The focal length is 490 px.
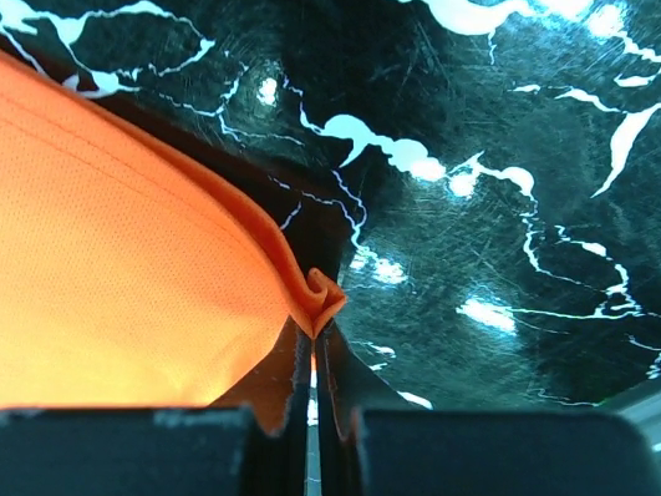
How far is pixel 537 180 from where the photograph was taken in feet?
0.386

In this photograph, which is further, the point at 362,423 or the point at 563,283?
the point at 563,283

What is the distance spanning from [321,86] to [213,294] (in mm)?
69

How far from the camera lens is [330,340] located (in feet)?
0.386

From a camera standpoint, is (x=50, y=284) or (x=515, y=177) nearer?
(x=515, y=177)

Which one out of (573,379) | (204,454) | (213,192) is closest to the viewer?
(204,454)

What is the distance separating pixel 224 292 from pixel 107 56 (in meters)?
0.068

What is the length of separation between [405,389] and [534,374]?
0.047 m

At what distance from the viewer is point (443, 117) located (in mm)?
108

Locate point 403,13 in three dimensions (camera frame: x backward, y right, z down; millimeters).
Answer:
(-94, 14, -45)

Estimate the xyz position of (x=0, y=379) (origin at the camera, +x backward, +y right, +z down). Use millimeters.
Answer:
(-183, -128, 51)

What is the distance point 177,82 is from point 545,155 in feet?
0.278

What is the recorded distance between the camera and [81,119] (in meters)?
0.110

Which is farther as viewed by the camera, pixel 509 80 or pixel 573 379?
pixel 573 379

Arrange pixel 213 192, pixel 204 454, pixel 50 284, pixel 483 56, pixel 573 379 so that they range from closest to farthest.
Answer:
pixel 204 454, pixel 483 56, pixel 213 192, pixel 50 284, pixel 573 379

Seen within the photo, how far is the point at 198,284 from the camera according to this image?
14.0 cm

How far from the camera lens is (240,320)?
150 mm

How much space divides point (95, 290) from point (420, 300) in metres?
0.099

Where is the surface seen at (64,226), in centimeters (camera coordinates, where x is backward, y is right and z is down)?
(-12.9, -7.2, -0.6)

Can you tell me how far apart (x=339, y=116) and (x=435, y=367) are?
0.335 ft

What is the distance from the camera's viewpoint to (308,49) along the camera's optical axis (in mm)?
100

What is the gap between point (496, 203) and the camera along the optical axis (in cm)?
12.3

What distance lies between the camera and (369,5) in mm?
94
